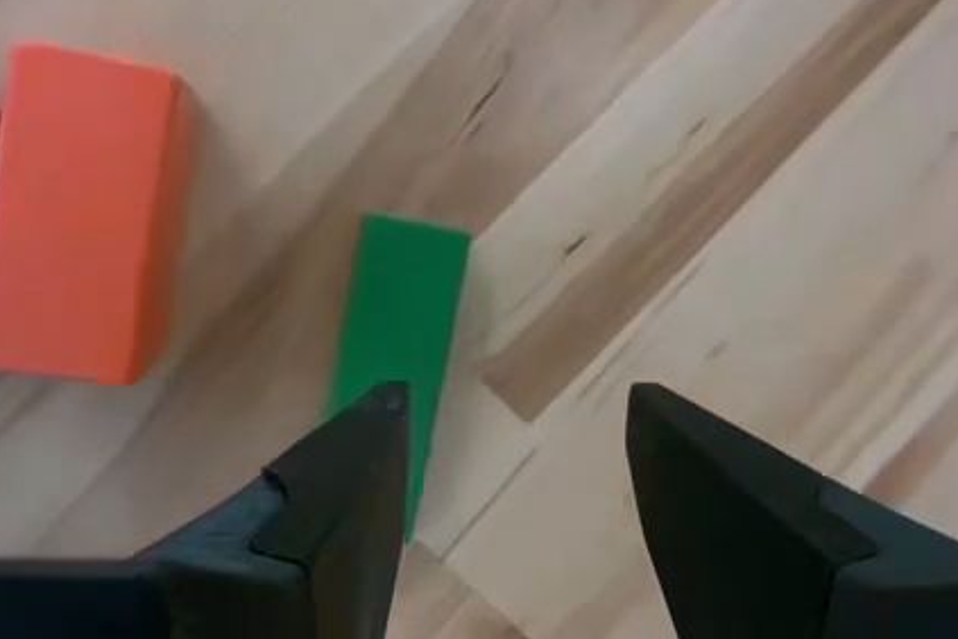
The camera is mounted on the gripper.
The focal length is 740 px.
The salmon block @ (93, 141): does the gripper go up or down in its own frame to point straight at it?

Move the gripper up.

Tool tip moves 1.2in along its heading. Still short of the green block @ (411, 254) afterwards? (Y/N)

Y

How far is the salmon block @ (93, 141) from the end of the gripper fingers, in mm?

Something like 92mm.

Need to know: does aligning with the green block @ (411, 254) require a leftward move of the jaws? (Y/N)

Y

